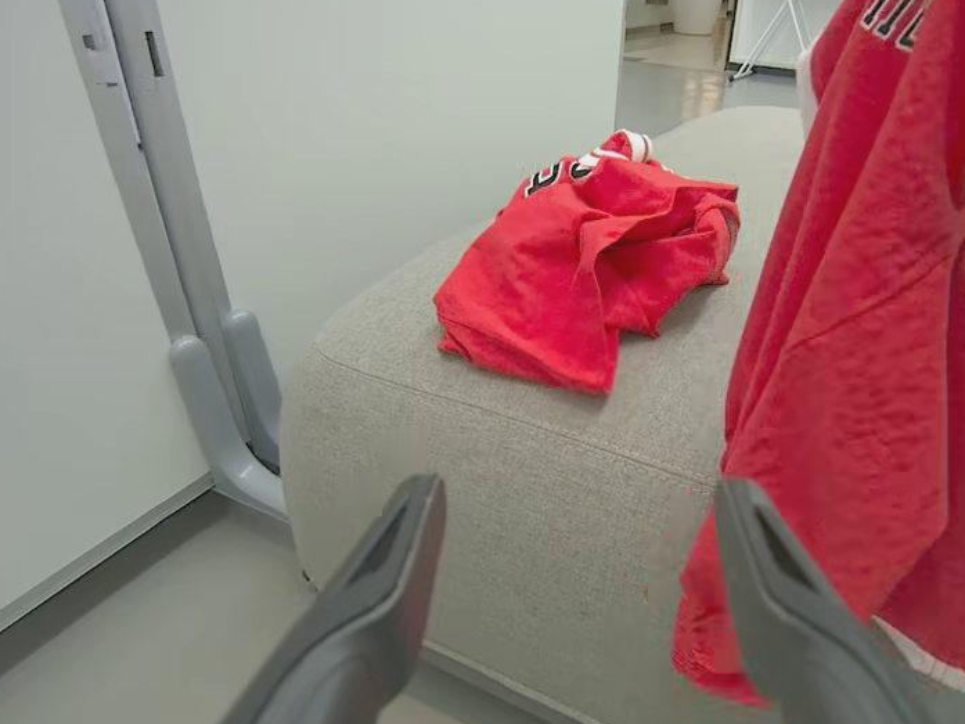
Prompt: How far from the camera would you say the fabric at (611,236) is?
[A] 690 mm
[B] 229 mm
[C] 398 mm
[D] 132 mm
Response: C

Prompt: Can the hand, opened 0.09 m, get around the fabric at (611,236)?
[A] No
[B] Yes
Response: A

